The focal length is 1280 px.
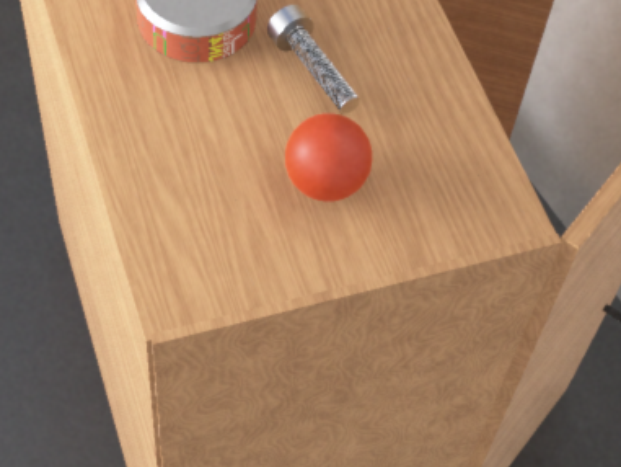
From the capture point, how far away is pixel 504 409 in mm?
1039

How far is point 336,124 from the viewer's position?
0.814 metres

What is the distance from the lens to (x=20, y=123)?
1.605 m

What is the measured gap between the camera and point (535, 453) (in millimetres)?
1398

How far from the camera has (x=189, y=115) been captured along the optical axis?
883 mm
